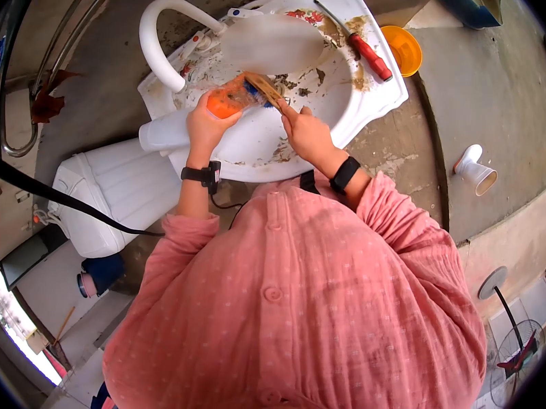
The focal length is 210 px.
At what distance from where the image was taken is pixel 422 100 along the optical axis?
0.855m

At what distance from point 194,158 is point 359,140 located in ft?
3.334

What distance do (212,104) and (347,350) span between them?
0.399m

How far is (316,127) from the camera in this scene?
1.102 ft

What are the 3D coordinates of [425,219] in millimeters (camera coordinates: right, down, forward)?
(226, 25, 250)

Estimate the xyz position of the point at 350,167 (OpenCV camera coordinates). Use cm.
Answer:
(12.1, -5.6, 30.9)

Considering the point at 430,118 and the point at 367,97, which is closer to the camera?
the point at 367,97

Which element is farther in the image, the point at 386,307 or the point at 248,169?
the point at 248,169

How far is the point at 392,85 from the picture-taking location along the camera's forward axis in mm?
335

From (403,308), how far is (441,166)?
4.143 ft

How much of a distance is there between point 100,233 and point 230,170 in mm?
655

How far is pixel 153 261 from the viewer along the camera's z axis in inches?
11.78

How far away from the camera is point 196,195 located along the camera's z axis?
35.8 cm

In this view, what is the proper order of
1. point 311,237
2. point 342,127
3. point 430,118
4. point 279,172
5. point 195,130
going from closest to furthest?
point 311,237 < point 195,130 < point 342,127 < point 279,172 < point 430,118

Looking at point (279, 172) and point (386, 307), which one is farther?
point (279, 172)

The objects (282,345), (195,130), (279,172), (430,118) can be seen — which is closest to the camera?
(282,345)

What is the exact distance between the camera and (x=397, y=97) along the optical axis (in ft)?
1.125

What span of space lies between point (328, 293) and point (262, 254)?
0.259ft

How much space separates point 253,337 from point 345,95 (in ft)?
1.489

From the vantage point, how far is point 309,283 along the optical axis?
179mm

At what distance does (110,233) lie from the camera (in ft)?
2.063

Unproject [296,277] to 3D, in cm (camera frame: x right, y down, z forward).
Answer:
(2.2, 6.9, 18.7)

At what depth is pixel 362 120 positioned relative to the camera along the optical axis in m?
0.393
